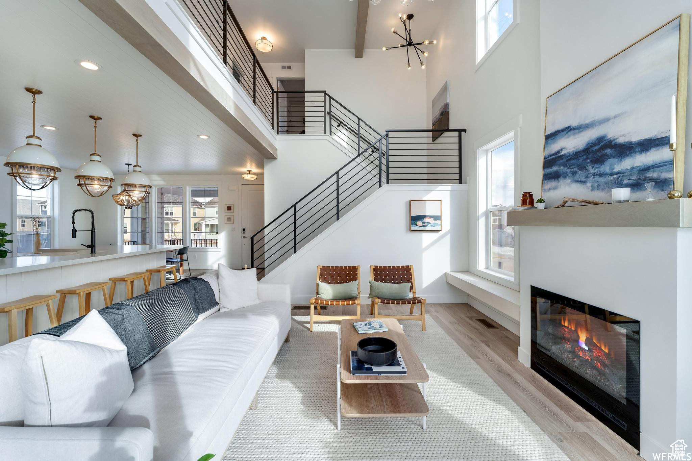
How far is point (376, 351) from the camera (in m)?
1.98
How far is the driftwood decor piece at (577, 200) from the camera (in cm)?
214.5
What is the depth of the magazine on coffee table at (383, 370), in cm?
186.7
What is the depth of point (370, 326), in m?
2.65
